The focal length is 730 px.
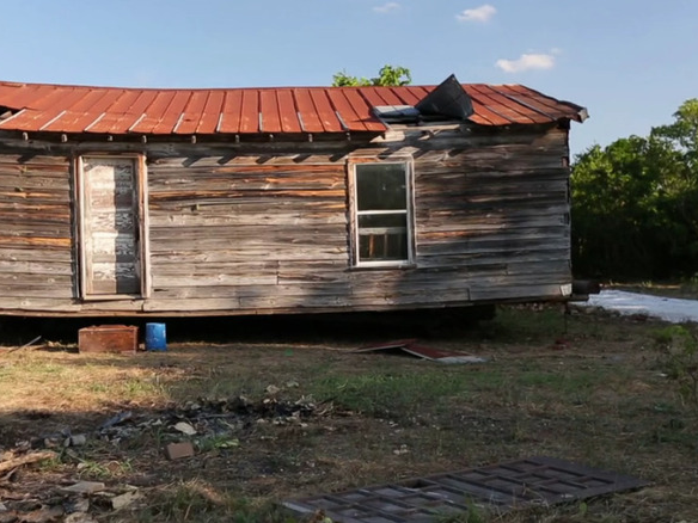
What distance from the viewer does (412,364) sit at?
8.94 meters

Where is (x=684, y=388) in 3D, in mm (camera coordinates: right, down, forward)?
(2401, 913, 5350)

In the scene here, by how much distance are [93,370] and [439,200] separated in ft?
18.2

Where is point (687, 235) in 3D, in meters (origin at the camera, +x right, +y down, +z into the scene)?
(10.60, -0.81, 23.37)

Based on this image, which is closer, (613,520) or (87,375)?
(613,520)

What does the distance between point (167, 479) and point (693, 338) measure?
4.00m

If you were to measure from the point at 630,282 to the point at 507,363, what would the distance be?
16787 mm

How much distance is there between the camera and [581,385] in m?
7.14

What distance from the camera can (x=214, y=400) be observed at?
6.19 metres

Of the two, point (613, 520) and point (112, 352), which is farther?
point (112, 352)

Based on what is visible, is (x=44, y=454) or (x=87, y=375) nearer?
(x=44, y=454)

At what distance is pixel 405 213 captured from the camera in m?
11.1

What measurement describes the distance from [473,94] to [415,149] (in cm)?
269

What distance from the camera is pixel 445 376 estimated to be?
7.77 metres

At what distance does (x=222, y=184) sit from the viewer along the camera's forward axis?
1084 cm

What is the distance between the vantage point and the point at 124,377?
791 centimetres

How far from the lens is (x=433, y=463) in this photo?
183 inches

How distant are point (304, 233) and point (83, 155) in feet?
11.3

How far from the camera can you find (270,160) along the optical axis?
35.8 ft

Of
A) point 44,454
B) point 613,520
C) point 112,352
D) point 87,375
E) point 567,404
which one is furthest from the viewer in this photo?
point 112,352

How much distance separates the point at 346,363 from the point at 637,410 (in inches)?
150

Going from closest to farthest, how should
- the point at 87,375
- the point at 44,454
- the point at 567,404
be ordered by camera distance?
the point at 44,454
the point at 567,404
the point at 87,375

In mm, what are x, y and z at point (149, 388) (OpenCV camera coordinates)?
(-1988, 1272, 7216)
